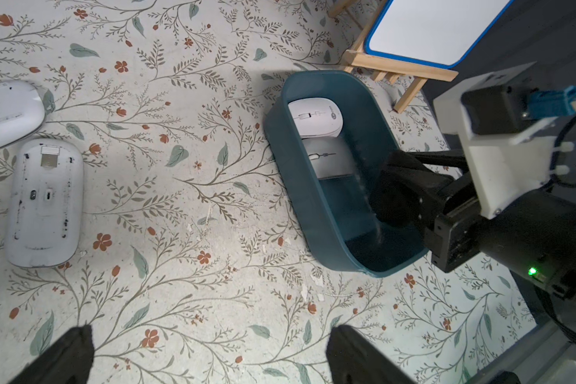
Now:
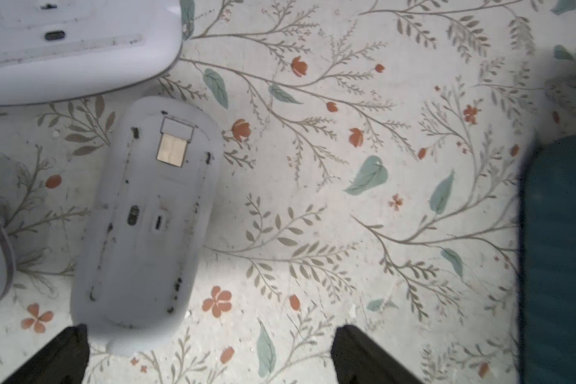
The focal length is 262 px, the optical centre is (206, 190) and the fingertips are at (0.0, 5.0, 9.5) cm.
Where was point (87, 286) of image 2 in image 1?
[12, 233]
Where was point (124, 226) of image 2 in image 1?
[28, 200]
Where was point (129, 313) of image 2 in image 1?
[39, 242]
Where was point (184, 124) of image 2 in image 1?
[53, 147]
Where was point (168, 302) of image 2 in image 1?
[61, 232]
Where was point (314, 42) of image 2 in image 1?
[127, 99]
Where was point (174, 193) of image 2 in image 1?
[54, 179]
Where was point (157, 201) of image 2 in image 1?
[45, 185]
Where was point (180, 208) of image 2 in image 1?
[59, 186]
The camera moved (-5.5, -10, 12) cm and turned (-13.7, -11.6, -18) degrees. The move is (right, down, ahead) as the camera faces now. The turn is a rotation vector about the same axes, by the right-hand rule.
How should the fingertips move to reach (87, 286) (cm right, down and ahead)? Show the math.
Match in image 1: (12, 233)
Lens distortion: small
Corrected for the turn = (12, 233) rotated by (13.7, 11.6, 18) degrees = (88, 121)
Shift in y = 121 - 286 = -165 px
Pixels from centre = 121 - 190 = -69 px
Depth = (focal length · move down - pixels from centre · move ahead) / shift = (262 · (-10) - (-69) · 12) / (-165) = (-2620 - (-828)) / (-165) = -1792 / (-165) = 10.9 cm
Right of the camera ≈ -4.9 cm
Down from the camera ≈ 3.7 cm
Offset = (right, down, depth) - fingertips = (-4.9, 3.7, 10.9) - (0.0, 5.0, 9.5) = (-4.9, -1.3, 1.4) cm
Between the fingers? no
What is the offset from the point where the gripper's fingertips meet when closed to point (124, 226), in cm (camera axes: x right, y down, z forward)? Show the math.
Match in image 1: (28, 200)
Lens distortion: small
Corrected for the turn = (28, 200) rotated by (13.7, 11.6, 18) degrees = (105, 95)
Shift in y = 95 - 226 = -131 px
Pixels from centre = 95 - 190 = -95 px
Depth = (focal length · move down - pixels from centre · move ahead) / shift = (262 · (-10) - (-95) · 12) / (-131) = (-2620 - (-1140)) / (-131) = -1480 / (-131) = 11.3 cm
Right of the camera = (x - centre x) · depth / focal length = (124 - 206) · 11.3 / 262 = -3.5 cm
Down from the camera = (y - centre y) · depth / focal length = (226 - 190) · 11.3 / 262 = 1.6 cm
Offset = (right, down, depth) - fingertips = (-3.5, 1.6, 11.3) - (0.0, 5.0, 9.5) = (-3.5, -3.4, 1.8) cm
Between the fingers? no
